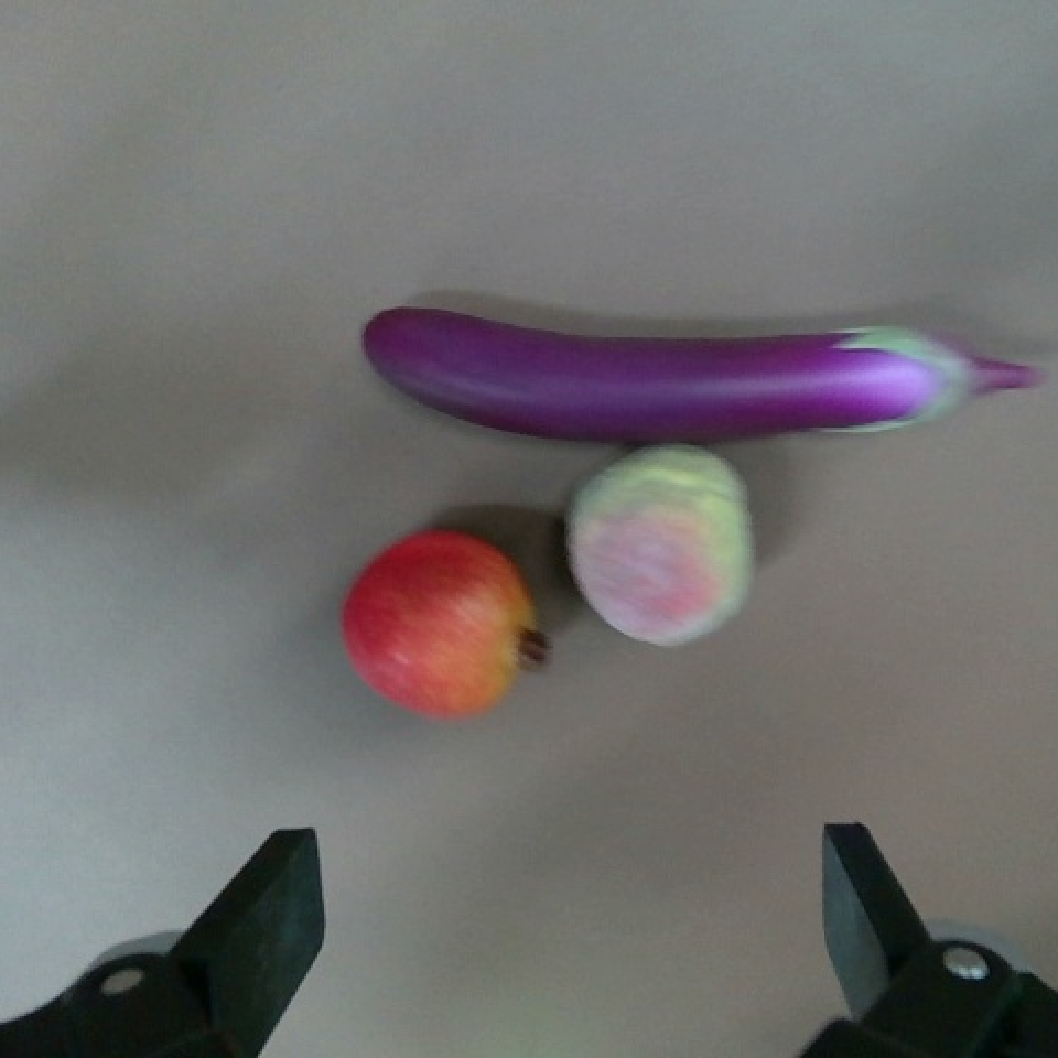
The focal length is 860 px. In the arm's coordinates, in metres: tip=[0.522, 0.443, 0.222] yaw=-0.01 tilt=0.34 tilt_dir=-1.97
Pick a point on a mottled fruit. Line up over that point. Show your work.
Mottled fruit: pixel (662, 545)
Going straight down, the gripper lands at: (652, 513)
Error right in the picture ≈ 0.004 m
Error up in the picture ≈ -0.011 m
Picture right, in the arm's axes = (cos(yaw), sin(yaw)) = (cos(-0.01), sin(-0.01)) = (1.000, -0.010)
Picture up, in the arm's axes = (-sin(yaw), cos(yaw)) = (0.010, 1.000)
Move = error right · picture right + error up · picture up = 0.004 · (1.000, -0.010) + (-0.011) · (0.010, 1.000) = (0.004, -0.011) m
Target = tip + move = (0.522, 0.443) + (0.004, -0.011) = (0.526, 0.432) m
Distance to move = √(0.004² + (-0.011)²) = 0.012 m
Already lined up (within 0.02 m)? 0.012 < 0.02, so yes
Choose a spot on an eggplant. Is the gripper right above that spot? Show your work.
Eggplant: pixel (666, 382)
Going straight down, the gripper lands at: (652, 513)
Error right in the picture ≈ 0.003 m
Error up in the picture ≈ 0.042 m
Picture right, in the arm's axes = (cos(yaw), sin(yaw)) = (cos(-0.01), sin(-0.01)) = (1.000, -0.010)
Picture up, in the arm's axes = (-sin(yaw), cos(yaw)) = (0.010, 1.000)
Move = error right · picture right + error up · picture up = 0.003 · (1.000, -0.010) + 0.042 · (0.010, 1.000) = (0.003, 0.042) m
Target = tip + move = (0.522, 0.443) + (0.003, 0.042) = (0.525, 0.485) m
Distance to move = √(0.003² + 0.042²) = 0.042 m
Lined up (within 0.02 m)? 0.042 ≥ 0.02, so no
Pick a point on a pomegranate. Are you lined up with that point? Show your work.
Pomegranate: pixel (439, 627)
Going straight down, the gripper lands at: (652, 513)
Error right in the picture ≈ -0.084 m
Error up in the picture ≈ -0.050 m
Picture right, in the arm's axes = (cos(yaw), sin(yaw)) = (cos(-0.01), sin(-0.01)) = (1.000, -0.010)
Picture up, in the arm's axes = (-sin(yaw), cos(yaw)) = (0.010, 1.000)
Move = error right · picture right + error up · picture up = -0.084 · (1.000, -0.010) + (-0.050) · (0.010, 1.000) = (-0.085, -0.049) m
Target = tip + move = (0.522, 0.443) + (-0.085, -0.049) = (0.437, 0.394) m
Distance to move = √((-0.085)² + (-0.049)²) = 0.098 m
Lined up (within 0.02 m)? 0.098 ≥ 0.02, so no
